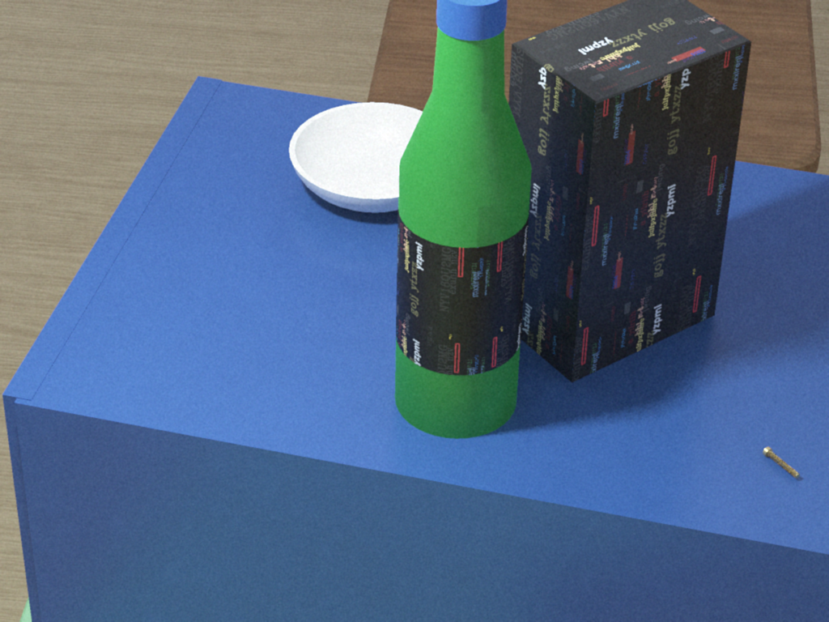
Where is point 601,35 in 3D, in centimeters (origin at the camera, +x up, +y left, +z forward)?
(13.0, -8.8, 102.5)

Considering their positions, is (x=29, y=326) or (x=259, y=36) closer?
(x=29, y=326)

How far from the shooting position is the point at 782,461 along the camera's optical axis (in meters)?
1.036

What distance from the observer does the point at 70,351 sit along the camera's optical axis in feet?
3.595

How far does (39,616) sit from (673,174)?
41.5cm

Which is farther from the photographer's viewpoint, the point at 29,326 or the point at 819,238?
the point at 29,326

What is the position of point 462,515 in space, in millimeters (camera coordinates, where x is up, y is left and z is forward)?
(-97, -23, 1036)

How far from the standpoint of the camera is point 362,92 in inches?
117.09

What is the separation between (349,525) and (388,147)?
10.31 inches

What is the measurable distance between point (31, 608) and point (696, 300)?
387mm

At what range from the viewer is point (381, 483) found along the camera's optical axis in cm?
103.6

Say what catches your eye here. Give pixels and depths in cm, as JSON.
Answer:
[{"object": "bolt", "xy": [780, 462], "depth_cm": 103.7}, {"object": "bottle", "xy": [462, 236], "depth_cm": 97.4}]

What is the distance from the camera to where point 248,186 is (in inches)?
47.63

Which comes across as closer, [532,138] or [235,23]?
[532,138]

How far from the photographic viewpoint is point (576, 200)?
1021mm

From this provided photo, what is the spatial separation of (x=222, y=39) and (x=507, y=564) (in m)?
2.112

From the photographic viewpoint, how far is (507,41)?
2211mm

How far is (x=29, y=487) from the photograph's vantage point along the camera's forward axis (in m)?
1.099
